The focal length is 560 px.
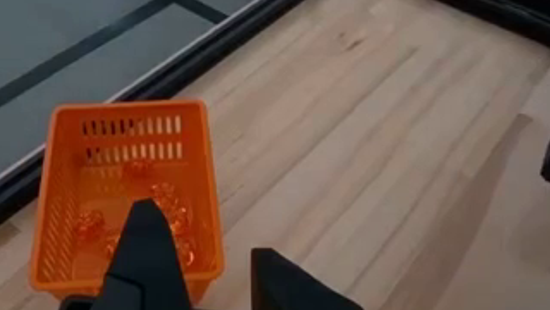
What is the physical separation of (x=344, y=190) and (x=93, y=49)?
1.665m

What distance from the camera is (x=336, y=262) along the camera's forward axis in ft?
1.327

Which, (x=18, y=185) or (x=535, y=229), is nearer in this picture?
(x=18, y=185)

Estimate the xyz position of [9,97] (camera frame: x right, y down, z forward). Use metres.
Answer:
(-0.847, -0.184, 1.708)

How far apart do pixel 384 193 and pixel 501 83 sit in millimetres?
196

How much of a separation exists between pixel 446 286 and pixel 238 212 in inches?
6.23

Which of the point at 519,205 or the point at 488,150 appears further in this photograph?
the point at 488,150

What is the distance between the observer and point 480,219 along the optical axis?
17.50 inches

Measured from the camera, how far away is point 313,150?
47.9 centimetres

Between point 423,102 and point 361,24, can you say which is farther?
point 361,24

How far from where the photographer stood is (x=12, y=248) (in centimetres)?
38.3

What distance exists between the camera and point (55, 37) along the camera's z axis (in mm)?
1949

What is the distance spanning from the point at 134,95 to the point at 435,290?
0.290 meters

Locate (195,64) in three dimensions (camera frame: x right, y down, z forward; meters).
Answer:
(-0.076, -0.084, 0.524)

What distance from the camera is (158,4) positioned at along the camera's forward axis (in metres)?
2.142

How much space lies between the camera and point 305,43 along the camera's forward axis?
0.581 m

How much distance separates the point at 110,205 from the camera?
1.361 feet

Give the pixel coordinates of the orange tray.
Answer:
(117, 197)
